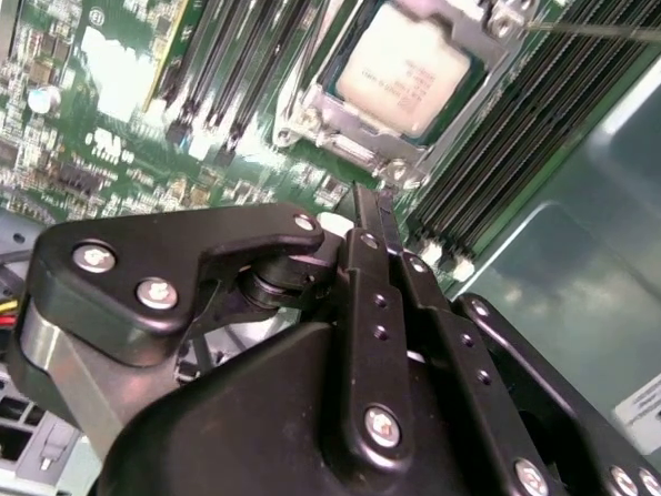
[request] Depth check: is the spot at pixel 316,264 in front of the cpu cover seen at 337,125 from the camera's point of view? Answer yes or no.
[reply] yes
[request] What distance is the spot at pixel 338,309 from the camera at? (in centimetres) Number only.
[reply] 9.5
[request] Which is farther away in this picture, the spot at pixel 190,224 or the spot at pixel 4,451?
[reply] spot at pixel 4,451
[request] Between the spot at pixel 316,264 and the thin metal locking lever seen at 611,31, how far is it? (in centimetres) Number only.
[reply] 15.9
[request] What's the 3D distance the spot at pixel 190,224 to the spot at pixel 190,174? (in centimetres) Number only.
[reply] 11.7
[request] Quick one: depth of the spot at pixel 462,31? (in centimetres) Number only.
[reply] 16.4
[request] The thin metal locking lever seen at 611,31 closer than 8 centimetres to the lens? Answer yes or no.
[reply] no
